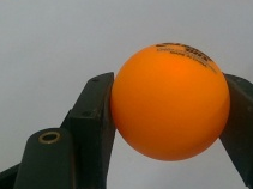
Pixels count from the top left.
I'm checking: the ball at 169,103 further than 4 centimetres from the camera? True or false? True
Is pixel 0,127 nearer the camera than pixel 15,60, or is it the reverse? pixel 0,127
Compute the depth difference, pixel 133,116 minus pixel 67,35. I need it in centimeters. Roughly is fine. -22
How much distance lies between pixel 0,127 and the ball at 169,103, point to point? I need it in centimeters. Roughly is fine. 21
